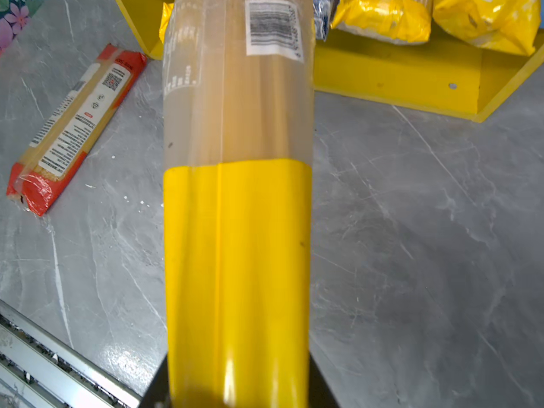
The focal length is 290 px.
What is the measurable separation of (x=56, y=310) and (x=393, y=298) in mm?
402

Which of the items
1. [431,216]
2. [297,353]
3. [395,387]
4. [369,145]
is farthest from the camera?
[369,145]

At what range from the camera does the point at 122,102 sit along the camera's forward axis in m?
0.443

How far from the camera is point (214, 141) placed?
0.261ft

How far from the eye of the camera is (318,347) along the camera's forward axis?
32.8 cm

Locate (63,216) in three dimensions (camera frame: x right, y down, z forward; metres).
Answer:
(-0.301, 0.017, 0.385)

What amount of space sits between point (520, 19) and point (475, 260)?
222 mm

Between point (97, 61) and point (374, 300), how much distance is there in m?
0.523

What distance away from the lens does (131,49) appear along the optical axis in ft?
1.573

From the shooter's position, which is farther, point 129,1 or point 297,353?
point 129,1

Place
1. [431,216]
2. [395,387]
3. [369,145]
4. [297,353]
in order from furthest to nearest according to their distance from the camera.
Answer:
1. [369,145]
2. [431,216]
3. [395,387]
4. [297,353]

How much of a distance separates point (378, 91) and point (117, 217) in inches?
15.51

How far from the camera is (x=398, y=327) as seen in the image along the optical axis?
33.2 centimetres

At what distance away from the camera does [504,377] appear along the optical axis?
31.7 centimetres

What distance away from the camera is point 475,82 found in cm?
40.3

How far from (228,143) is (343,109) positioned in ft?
1.219

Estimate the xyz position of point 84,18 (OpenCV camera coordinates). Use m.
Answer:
(-0.378, -0.352, 0.515)

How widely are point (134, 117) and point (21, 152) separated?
19.8 centimetres

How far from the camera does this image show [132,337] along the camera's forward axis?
13.16 inches

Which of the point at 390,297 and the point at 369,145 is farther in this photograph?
the point at 369,145

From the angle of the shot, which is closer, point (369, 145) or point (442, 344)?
point (442, 344)

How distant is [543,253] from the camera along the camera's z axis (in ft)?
1.147

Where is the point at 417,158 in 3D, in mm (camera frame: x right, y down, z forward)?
(180, -55, 389)
